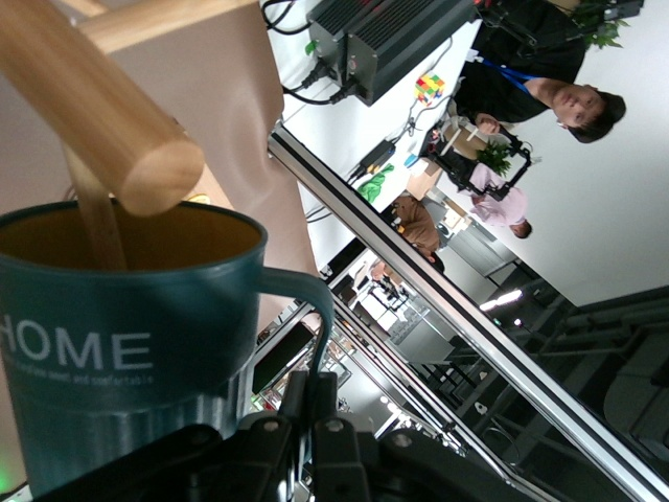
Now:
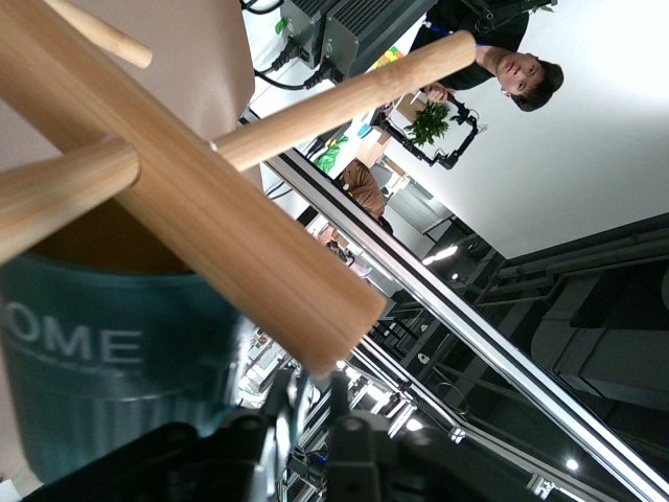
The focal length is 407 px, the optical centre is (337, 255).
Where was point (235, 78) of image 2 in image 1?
[263, 93]
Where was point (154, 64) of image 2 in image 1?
[183, 75]
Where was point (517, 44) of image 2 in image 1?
[574, 76]
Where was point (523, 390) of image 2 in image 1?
[554, 421]
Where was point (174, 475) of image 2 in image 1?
on the gripper
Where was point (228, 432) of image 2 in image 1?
on the gripper
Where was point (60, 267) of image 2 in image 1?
on the gripper
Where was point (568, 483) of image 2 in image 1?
out of view
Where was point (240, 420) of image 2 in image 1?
on the gripper
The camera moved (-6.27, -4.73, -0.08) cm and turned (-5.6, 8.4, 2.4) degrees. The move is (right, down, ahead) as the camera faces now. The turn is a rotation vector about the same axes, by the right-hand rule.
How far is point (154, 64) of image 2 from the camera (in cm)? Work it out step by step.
Same point in image 1: (183, 75)
Lens distortion: small
Without the rotation = (183, 75) rotated by (5.6, -8.4, -2.4) degrees = (90, 18)
Shift in x = 90 − 154 = -64 px
Pixels from centre = 90 − 337 = -247 px
Depth = (focal length × move right − pixels from centre × move ahead) / shift = (407 × (-6.27) − (-247) × (-0.08)) / (-64) = (-2551.89 − 19.76) / (-64) = -2571.65 / (-64) = 40.2 cm
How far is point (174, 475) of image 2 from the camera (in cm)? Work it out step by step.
Same point in image 1: it moves with the camera, so can't triangulate
Depth ≈ 10.5 cm
